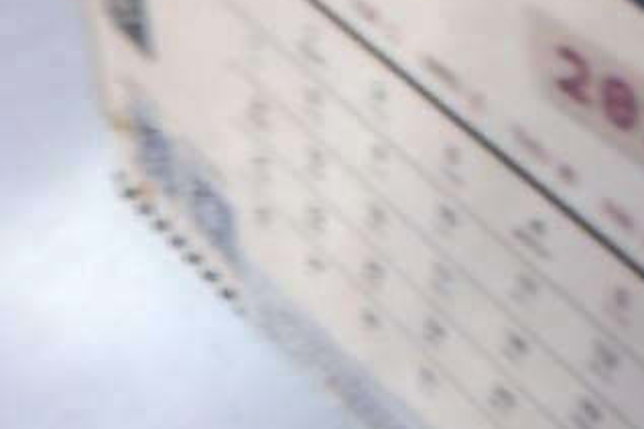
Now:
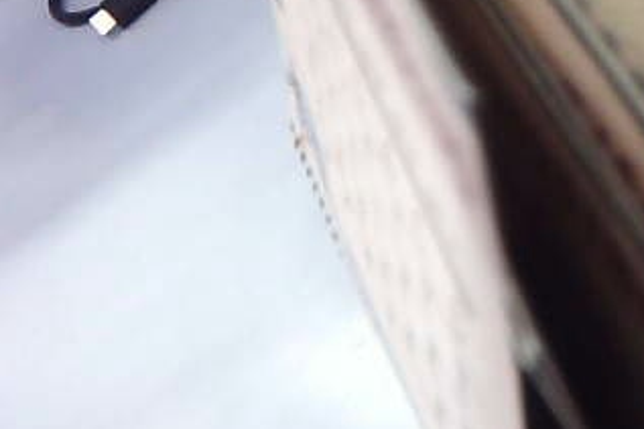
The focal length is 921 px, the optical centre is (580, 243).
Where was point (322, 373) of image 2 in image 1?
[2, 264]
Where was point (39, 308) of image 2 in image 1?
out of view
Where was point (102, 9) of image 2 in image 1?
out of view
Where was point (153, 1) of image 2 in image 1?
out of view
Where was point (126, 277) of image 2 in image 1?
out of view
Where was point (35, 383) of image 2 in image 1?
out of view
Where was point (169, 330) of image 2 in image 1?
out of view
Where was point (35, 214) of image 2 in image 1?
out of view
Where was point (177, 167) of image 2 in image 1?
out of view
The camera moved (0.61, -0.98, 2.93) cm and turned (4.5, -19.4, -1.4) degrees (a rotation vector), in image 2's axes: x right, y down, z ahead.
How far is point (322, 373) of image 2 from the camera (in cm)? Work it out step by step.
In image 1: (2, 264)
Lens distortion: small
Corrected for the turn = (2, 264) rotated by (-4.5, 19.4, 1.4) degrees = (370, 321)
Shift in y = 321 - 373 = -52 px
Pixels from centre = 321 - 243 = 78 px
Depth = (focal length × move down - pixels from centre × move ahead) / shift = (921 × (-0.98) - 78 × 2.93) / (-52) = (-902.58 - 228.54) / (-52) = -1131.12 / (-52) = 21.8 cm
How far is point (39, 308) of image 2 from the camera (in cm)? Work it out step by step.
In image 1: out of view, so can't triangulate
Depth ≈ 27.9 cm
